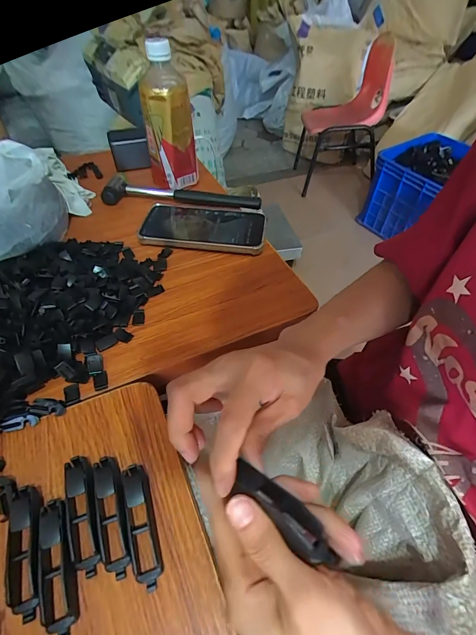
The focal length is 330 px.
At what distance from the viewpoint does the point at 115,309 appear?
13.86 inches

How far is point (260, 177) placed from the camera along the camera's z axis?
1630mm

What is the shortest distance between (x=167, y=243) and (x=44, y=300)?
16.3 cm

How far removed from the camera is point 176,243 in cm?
42.9

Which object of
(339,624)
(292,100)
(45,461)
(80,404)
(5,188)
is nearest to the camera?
(339,624)

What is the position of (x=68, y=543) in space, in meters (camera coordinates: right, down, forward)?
(-0.114, 0.152, 0.220)

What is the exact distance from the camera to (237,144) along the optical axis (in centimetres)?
184.4

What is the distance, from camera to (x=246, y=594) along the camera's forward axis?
0.167 metres

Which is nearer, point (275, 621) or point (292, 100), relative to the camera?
point (275, 621)

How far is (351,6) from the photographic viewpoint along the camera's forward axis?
5.107 feet

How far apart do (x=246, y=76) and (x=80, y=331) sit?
7.494 feet

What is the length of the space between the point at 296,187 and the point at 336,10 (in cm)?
78.6

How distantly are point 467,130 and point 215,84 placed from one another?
42.18 inches

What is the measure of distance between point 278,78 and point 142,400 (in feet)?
6.654

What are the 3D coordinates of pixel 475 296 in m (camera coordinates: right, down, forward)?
(0.156, -0.014, 0.216)

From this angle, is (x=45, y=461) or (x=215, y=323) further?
(x=215, y=323)

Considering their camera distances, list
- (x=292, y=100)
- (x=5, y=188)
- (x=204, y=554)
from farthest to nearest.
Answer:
(x=292, y=100)
(x=5, y=188)
(x=204, y=554)

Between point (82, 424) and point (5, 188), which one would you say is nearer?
point (82, 424)

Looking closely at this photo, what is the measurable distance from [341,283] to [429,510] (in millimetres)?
1494

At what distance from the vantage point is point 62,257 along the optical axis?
0.396 meters

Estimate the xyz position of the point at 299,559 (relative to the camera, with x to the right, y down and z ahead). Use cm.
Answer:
(3.1, 12.4, 16.7)

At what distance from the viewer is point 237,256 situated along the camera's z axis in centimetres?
42.7

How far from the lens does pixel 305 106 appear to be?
5.351 ft
